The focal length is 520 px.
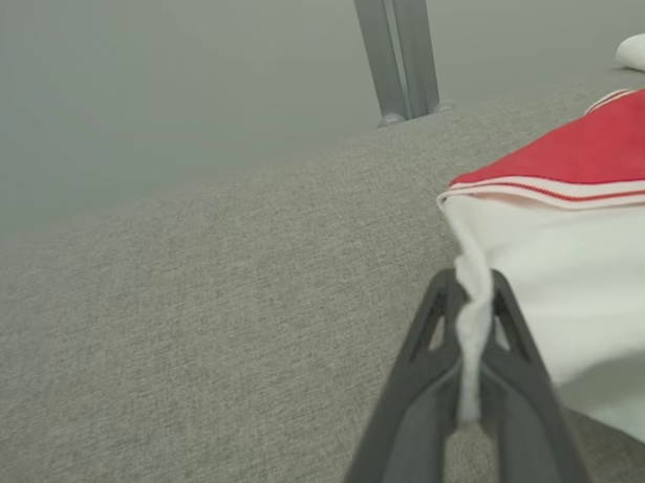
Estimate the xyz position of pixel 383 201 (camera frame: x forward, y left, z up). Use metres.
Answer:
(0.265, -0.031, 0.021)

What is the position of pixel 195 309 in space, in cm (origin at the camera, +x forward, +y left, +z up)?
(23.8, 5.2, -2.9)

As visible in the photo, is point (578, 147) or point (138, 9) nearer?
point (578, 147)

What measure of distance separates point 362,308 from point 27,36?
20.47 inches

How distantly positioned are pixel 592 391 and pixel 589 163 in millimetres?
95

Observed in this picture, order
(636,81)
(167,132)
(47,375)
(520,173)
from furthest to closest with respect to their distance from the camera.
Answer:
(167,132), (636,81), (47,375), (520,173)

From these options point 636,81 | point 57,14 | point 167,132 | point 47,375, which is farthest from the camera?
point 167,132

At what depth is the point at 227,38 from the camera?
1.944ft

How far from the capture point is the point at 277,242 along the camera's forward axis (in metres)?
0.26

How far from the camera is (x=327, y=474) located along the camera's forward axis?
0.516ft

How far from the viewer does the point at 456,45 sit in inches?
24.22

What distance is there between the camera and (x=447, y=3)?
58.6 cm

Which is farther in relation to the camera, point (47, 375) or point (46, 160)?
point (46, 160)

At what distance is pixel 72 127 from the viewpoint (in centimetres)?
62.6

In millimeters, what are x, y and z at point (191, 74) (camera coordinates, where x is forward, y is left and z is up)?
(610, 137, 181)

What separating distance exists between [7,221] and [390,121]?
456 millimetres

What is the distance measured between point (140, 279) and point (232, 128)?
0.41m

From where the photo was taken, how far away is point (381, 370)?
180 millimetres

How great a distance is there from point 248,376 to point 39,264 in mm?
176

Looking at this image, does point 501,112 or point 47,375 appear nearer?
point 47,375

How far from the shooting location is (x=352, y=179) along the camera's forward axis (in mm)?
296

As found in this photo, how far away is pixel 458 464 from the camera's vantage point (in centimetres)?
14.5

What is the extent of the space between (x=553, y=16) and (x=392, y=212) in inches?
20.03
